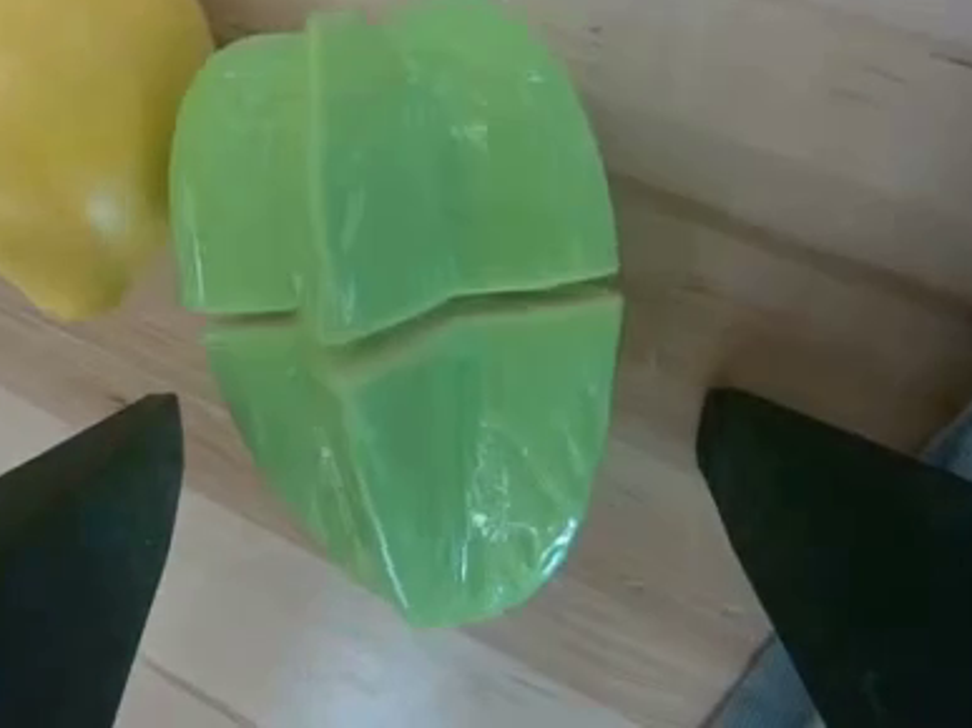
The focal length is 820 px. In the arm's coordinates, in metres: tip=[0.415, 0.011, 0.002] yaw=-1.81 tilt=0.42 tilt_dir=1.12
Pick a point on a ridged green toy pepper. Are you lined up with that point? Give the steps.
Ridged green toy pepper: pixel (405, 289)
Going straight down, the gripper lands at: (450, 418)
Error right in the picture ≈ 0.002 m
Error up in the picture ≈ 0.024 m
Picture right, in the arm's axes = (cos(yaw), sin(yaw)) = (cos(-1.81), sin(-1.81)) = (-0.237, -0.972)
Picture up, in the arm's axes = (-sin(yaw), cos(yaw)) = (0.972, -0.237)
Move = error right * picture right + error up * picture up = 0.002 * (-0.237, -0.972) + 0.024 * (0.972, -0.237) = (0.023, -0.008) m
Goal = tip + move = (0.415, 0.011) + (0.023, -0.008) = (0.438, 0.003) m
Distance to move = sqrt(0.023^2 + (-0.008)^2) = 0.024 m
Lined up (within 0.02 m)? 0.024 >= 0.02, so no
